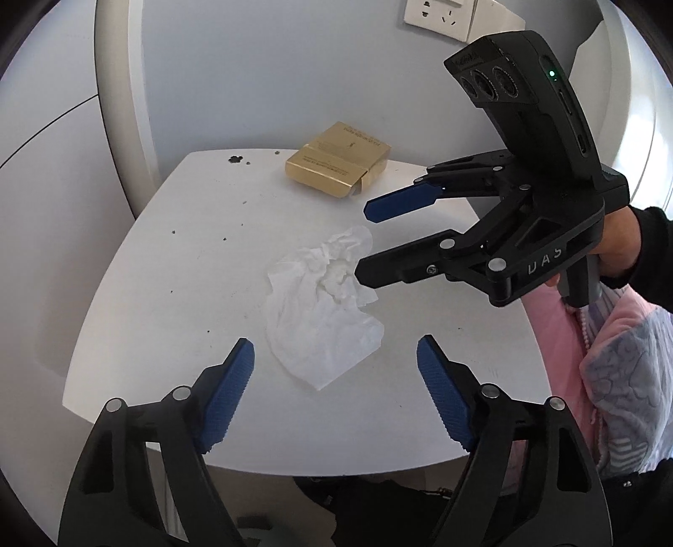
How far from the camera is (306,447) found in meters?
0.113

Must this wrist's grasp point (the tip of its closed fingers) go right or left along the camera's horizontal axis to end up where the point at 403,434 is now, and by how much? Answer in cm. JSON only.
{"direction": "right", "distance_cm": 4.0}

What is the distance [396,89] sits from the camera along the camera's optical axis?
0.262 metres

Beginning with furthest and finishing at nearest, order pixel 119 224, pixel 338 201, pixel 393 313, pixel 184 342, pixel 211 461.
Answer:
pixel 119 224, pixel 338 201, pixel 393 313, pixel 184 342, pixel 211 461

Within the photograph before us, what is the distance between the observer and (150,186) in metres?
0.311

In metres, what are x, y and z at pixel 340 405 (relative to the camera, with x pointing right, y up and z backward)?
(0.005, -0.071, -0.129)

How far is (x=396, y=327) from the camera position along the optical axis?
0.164 meters

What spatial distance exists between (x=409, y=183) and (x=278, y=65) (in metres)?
0.220

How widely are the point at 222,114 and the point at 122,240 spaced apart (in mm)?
242

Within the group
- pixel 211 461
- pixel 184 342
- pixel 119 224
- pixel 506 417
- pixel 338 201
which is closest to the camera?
pixel 506 417

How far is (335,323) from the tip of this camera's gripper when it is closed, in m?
0.030

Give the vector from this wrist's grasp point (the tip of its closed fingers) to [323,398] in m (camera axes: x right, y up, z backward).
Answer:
(-0.004, -0.032, 0.000)

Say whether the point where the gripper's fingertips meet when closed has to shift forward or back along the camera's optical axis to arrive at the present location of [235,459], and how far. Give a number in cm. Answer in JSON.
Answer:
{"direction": "back", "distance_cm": 2.8}

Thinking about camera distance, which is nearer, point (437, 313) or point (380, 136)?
point (437, 313)

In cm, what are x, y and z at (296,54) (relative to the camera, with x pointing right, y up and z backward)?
(-4.3, 26.5, -22.3)

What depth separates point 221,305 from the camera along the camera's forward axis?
6.22 inches

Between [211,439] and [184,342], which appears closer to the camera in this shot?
[211,439]

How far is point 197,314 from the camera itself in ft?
0.497

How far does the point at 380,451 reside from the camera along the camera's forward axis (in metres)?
0.114

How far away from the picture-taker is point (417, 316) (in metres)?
0.171

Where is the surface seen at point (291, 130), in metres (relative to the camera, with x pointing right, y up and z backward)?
(-0.054, 0.195, -0.305)

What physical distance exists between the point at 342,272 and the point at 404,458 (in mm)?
131

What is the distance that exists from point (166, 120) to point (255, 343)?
34.2 cm

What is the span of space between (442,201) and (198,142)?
0.338 metres

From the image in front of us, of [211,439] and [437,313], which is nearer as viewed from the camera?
[211,439]

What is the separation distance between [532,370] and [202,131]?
0.460 metres

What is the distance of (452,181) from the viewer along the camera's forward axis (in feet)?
0.525
